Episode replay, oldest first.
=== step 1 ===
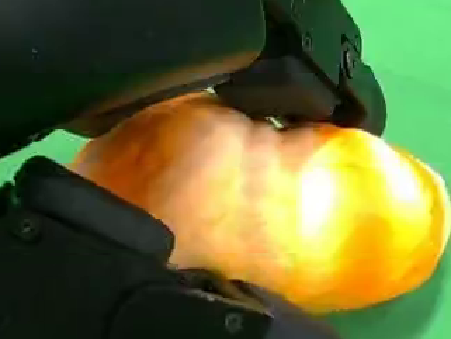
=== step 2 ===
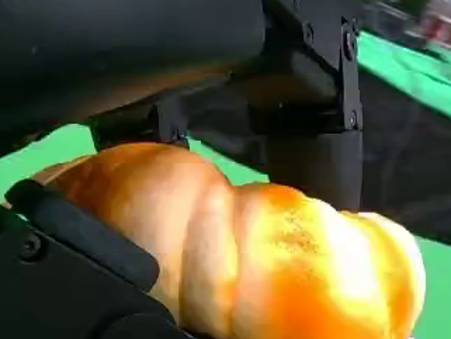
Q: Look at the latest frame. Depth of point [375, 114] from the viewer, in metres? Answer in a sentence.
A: Its depth is about 0.968 meters.
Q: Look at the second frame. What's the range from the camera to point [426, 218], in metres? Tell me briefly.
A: Roughly 1.003 meters from the viewpoint.
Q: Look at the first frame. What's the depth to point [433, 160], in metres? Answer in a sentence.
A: I'd estimate 0.196 meters.
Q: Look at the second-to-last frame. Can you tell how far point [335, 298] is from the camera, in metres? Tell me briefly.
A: Maybe 0.128 meters.
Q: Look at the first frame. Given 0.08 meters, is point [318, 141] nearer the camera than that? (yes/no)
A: No.
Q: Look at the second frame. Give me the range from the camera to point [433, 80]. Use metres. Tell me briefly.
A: Estimated at 0.982 meters.
